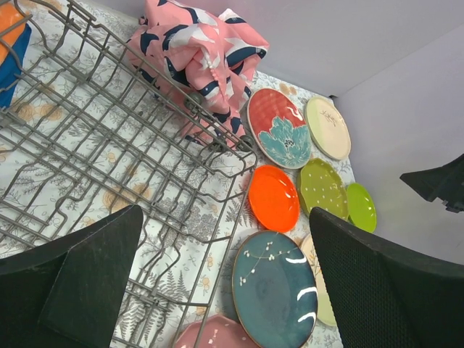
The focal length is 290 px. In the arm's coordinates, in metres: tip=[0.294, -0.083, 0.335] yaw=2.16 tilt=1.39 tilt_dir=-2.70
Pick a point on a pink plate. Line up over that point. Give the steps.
Pink plate: pixel (222, 333)
Spot straight below the gripper: (84, 273)
Error right in the picture ≈ 0.223 m
Error up in the picture ≈ -0.073 m
Picture right, in the arm's axes = (cos(yaw), sin(yaw)) = (cos(2.16), sin(2.16)) = (-0.556, 0.831)
Picture up, in the arm's axes = (-sin(yaw), cos(yaw)) = (-0.831, -0.556)
Move = error right × picture right + error up × picture up = 0.223 × (-0.556, 0.831) + (-0.073) × (-0.831, -0.556) = (-0.063, 0.226) m
Target = tip + move = (0.294, -0.083) + (-0.063, 0.226) = (0.231, 0.143) m
Distance to move = √((-0.063)² + 0.226²) = 0.235 m
Lined up before moving (within 0.02 m)? 0.235 ≥ 0.02, so no
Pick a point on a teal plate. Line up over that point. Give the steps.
Teal plate: pixel (274, 291)
Spot straight below the gripper: (84, 273)
Error right in the picture ≈ 0.335 m
Error up in the picture ≈ -0.006 m
Picture right, in the arm's axes = (cos(yaw), sin(yaw)) = (cos(2.16), sin(2.16)) = (-0.556, 0.831)
Picture up, in the arm's axes = (-sin(yaw), cos(yaw)) = (-0.831, -0.556)
Move = error right × picture right + error up × picture up = 0.335 × (-0.556, 0.831) + (-0.006) × (-0.831, -0.556) = (-0.181, 0.282) m
Target = tip + move = (0.294, -0.083) + (-0.181, 0.282) = (0.113, 0.199) m
Distance to move = √((-0.181)² + 0.282²) = 0.335 m
Lined up before moving (within 0.02 m)? 0.335 ≥ 0.02, so no
